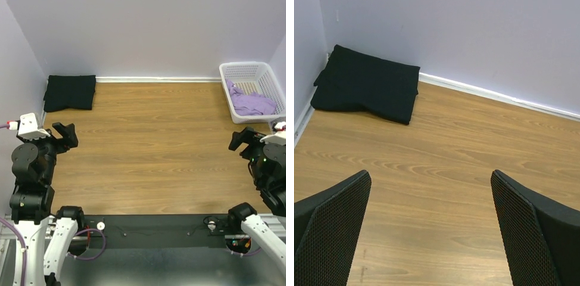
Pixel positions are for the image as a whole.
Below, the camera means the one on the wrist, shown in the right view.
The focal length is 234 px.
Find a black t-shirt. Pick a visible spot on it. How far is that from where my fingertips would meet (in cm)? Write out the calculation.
Where the fingertips would meet: at (430, 172), depth ≈ 14.9 cm
Black t-shirt: at (366, 83), depth ≈ 62.4 cm
Forward = object depth − fingertip depth = 62.4 − 14.9 = 47.5 cm
Right of the fingertips ≈ -18.8 cm
Down from the fingertips ≈ -18.4 cm
Total distance = √(forward² + right² + down²) = √(47.5² + (-18.8)² + (-18.4)²) = 54.3 cm
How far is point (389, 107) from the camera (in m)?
0.601
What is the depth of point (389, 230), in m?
0.450
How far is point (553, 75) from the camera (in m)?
0.724
